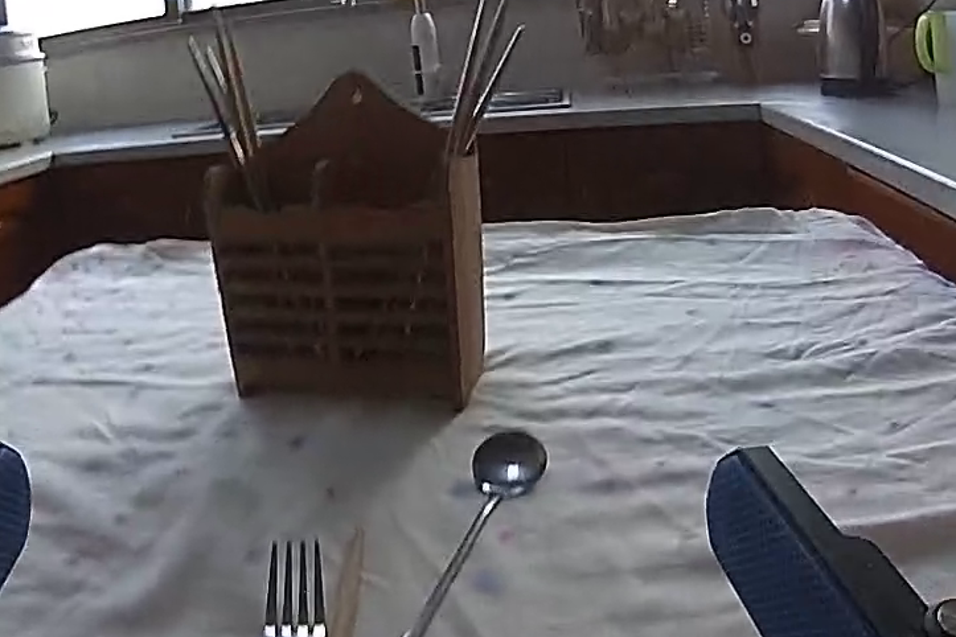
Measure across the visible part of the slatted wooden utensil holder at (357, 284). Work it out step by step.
Actual size ≈ 19.2 cm
Opposite edges: (340, 77), (348, 394)
Size in the image = √((348 − 340)² + (394 − 77)²) = 317 px
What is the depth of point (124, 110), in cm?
230.2
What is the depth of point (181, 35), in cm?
222.9
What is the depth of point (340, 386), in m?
0.469
